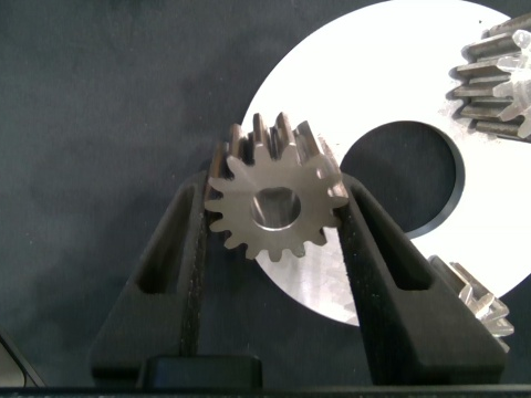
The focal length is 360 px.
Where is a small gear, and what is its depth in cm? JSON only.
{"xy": [267, 219], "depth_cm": 11.0}
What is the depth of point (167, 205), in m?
0.168
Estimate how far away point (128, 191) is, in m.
0.167
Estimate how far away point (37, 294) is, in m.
0.189
